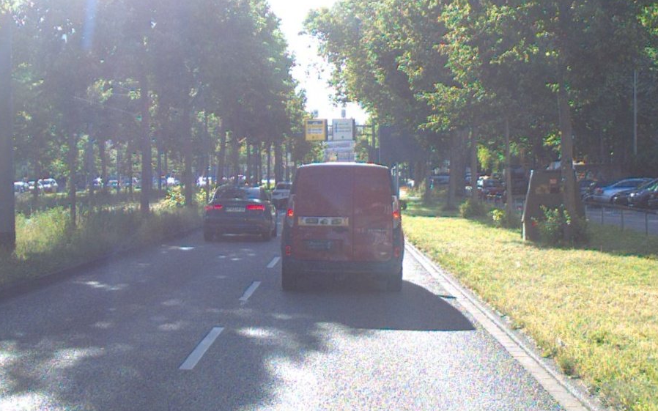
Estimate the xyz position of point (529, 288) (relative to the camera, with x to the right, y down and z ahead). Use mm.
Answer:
(2840, 1116, 16731)

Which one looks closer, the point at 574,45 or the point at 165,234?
the point at 574,45

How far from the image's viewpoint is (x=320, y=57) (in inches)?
3044

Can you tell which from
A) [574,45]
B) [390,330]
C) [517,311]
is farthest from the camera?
[574,45]

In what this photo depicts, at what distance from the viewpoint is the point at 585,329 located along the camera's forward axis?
1180 centimetres

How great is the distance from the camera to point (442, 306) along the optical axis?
49.9 ft

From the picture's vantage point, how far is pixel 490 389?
356 inches

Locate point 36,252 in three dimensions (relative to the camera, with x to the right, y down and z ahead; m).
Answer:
(-5.25, 0.80, 21.48)

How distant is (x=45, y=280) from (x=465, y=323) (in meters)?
6.98

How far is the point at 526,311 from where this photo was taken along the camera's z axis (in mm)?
13576

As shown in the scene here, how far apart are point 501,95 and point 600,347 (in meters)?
24.0

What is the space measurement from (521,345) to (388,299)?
4573 mm

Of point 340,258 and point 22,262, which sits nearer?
point 340,258

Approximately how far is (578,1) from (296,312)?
13174 millimetres

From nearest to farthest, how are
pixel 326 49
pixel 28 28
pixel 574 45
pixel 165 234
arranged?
pixel 574 45 → pixel 28 28 → pixel 165 234 → pixel 326 49

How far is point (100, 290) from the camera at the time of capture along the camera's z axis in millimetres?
17277

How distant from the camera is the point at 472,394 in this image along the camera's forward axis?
8.83 meters

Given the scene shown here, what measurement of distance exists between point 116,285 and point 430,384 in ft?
31.7

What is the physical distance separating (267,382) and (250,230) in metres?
20.3

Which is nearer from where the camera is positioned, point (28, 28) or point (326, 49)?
point (28, 28)

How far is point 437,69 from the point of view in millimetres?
43324

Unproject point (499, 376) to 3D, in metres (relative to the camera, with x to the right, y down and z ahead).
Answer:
(1.39, 1.33, 9.65)

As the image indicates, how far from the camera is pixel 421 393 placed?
885 cm
